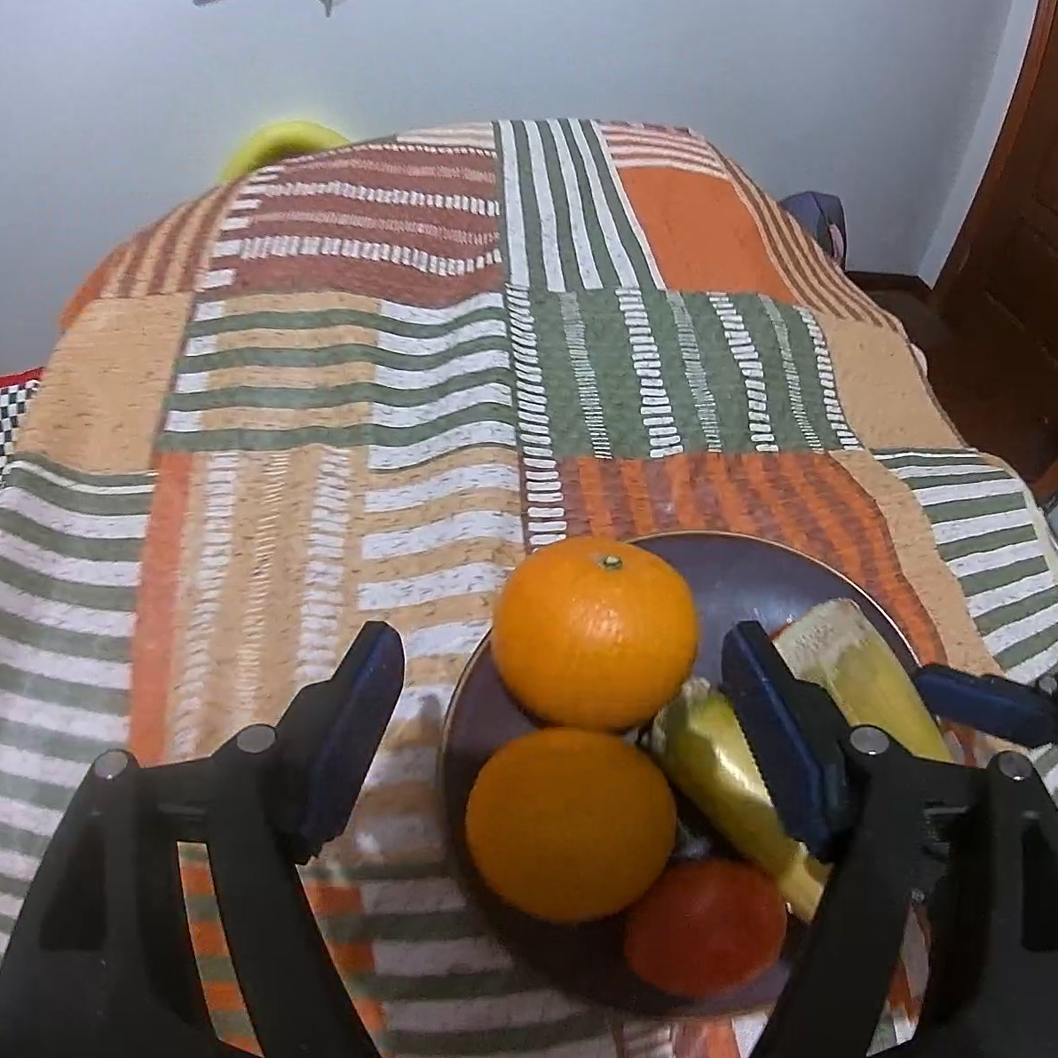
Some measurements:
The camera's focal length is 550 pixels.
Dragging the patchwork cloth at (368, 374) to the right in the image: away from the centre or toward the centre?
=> toward the centre
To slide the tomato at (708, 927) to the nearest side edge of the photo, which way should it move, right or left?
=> right
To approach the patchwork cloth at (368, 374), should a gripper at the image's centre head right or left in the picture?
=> left
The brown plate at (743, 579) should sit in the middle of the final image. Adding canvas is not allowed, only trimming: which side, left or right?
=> left
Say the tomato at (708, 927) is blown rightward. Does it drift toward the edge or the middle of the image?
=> the edge
